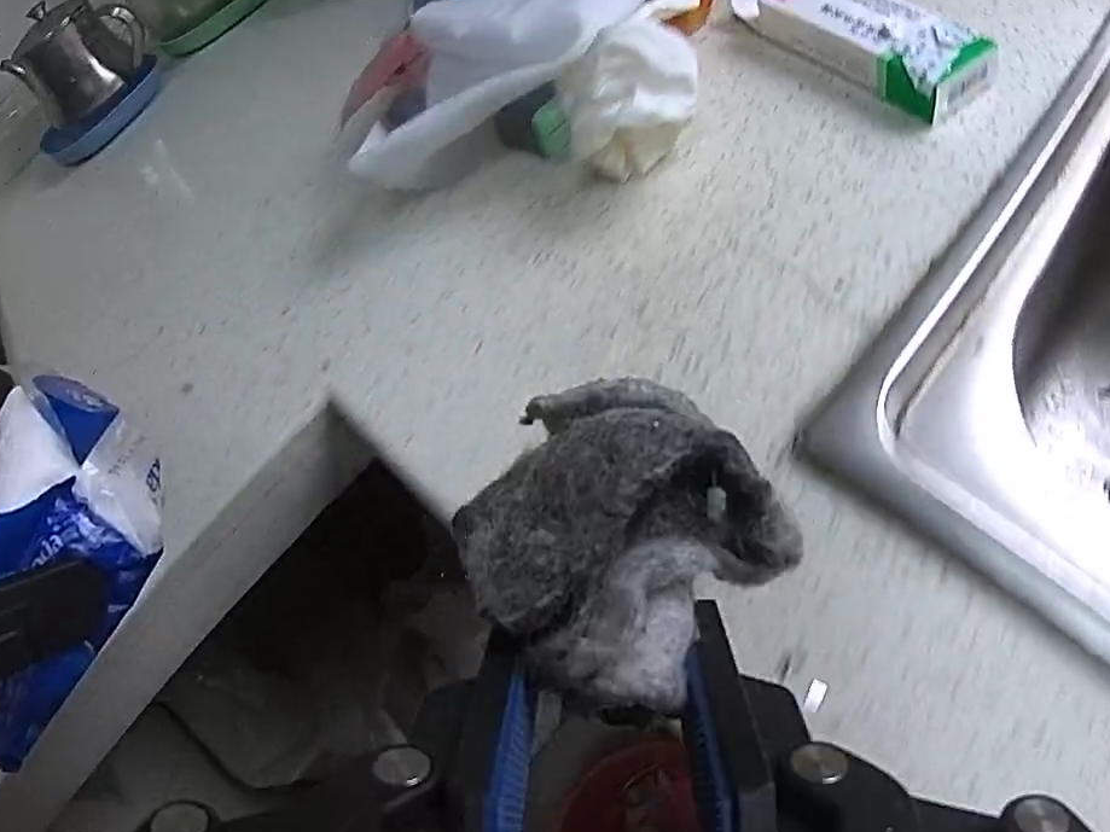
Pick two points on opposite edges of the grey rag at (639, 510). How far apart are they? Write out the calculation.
True span ≈ 4.3 cm
Opposite edges: (523, 652), (713, 422)
Apparent span = √((713 − 523)² + (652 − 422)²) = 298 px
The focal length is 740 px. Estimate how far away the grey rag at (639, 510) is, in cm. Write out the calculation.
Distance from the camera = focal length × true span ÷ apparent span = 740 × 4.3 ÷ 298 = 10.7 cm
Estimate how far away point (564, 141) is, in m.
0.306
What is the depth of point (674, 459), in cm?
10.5
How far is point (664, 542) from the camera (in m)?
0.105
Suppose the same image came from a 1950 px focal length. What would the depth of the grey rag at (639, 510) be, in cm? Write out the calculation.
Distance from the camera = focal length × true span ÷ apparent span = 1950 × 4.3 ÷ 298 = 28.1 cm
